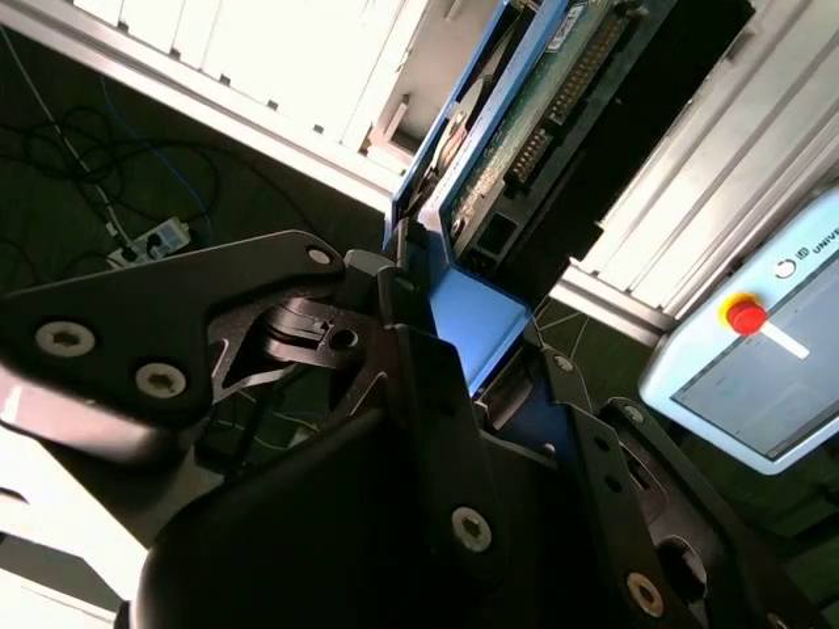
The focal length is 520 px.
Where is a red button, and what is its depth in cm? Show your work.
Position in the image: (747, 315)
Edges: (733, 304), (758, 329)
Apparent size = √((758 − 733)² + (329 − 304)²) = 35 px
True size ≈ 3.0 cm
Depth = focal length × true size / apparent size = 520 × 3.0 / 35 = 44.6 cm
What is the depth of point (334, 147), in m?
0.43
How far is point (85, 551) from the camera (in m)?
0.07
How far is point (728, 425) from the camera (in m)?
0.53
